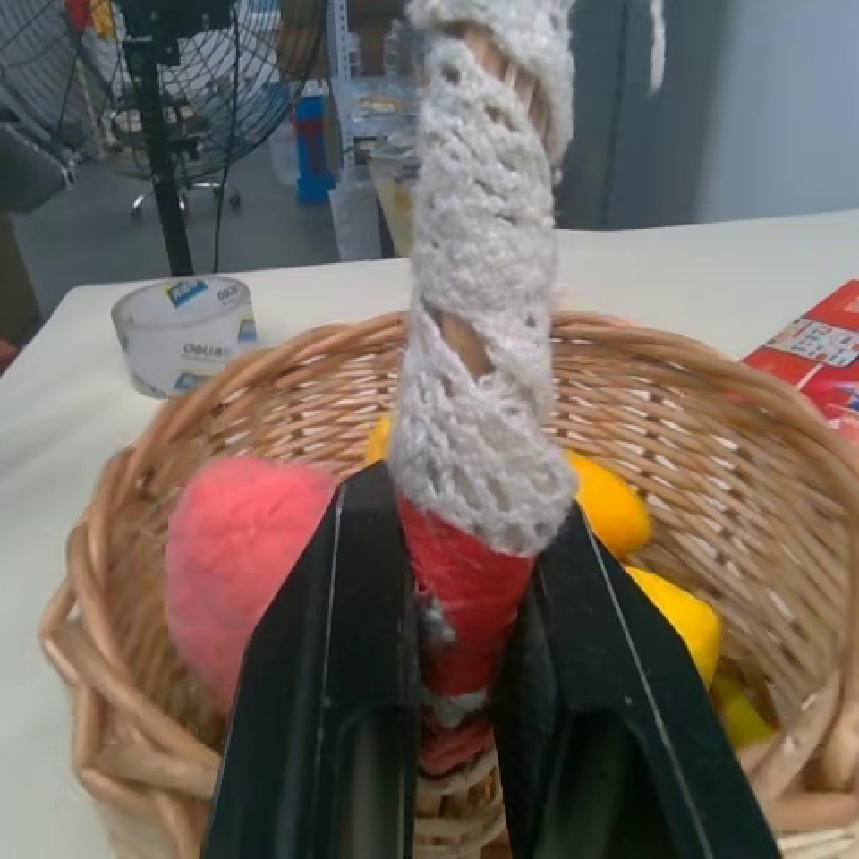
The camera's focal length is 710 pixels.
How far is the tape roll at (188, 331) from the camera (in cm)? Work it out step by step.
Physical size ~ 8.0 cm
Opposite edges: (124, 353), (251, 310)
Size in pixels = sqrt((251 - 124)**2 + (353 - 310)**2) = 134 px
Depth = focal length * physical size / size in pixels = 710 * 8.0 / 134 = 42.4 cm
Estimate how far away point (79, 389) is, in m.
0.479
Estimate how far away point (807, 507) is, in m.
0.198
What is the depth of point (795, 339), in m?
0.453
